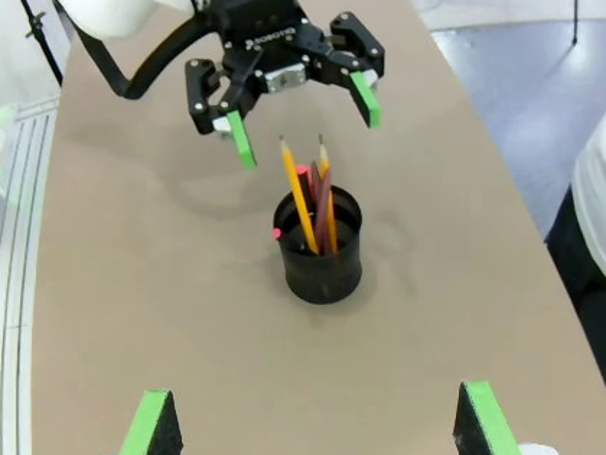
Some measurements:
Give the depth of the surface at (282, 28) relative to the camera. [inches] Somewhere near 16.1 inches.
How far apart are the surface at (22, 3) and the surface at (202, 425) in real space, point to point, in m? Around 1.105 metres, point to point.
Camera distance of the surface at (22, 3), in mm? Looks like 1063 millimetres.
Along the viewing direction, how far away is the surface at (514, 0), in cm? Looks like 242.5 centimetres.
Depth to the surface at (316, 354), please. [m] Maybe 0.513 metres.
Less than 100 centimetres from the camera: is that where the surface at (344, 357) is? Yes.
